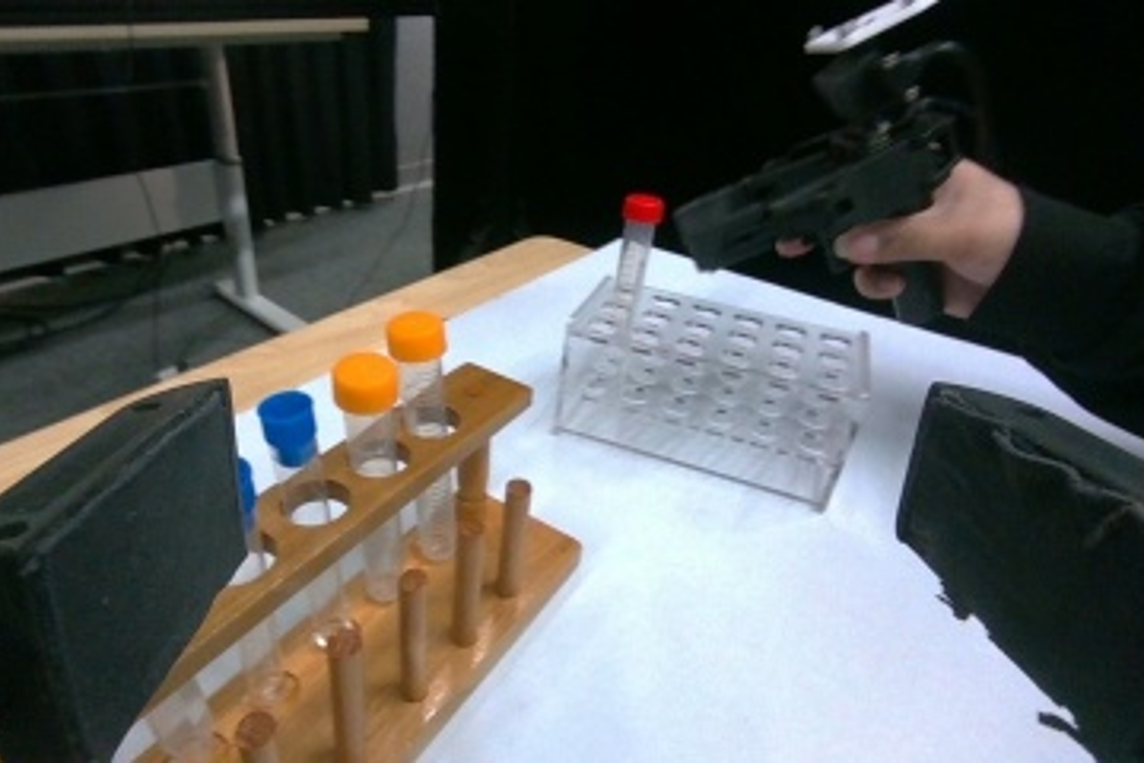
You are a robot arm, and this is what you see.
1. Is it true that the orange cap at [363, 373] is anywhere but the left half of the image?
no
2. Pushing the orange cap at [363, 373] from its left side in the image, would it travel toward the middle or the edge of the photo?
the middle
